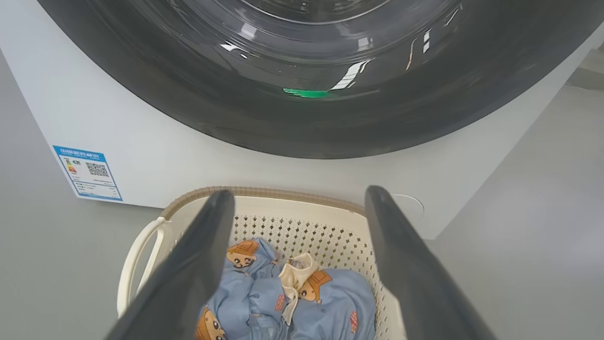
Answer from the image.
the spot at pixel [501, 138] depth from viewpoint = 38 centimeters
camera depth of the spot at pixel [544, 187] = 72 centimeters
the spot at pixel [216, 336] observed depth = 37 centimeters
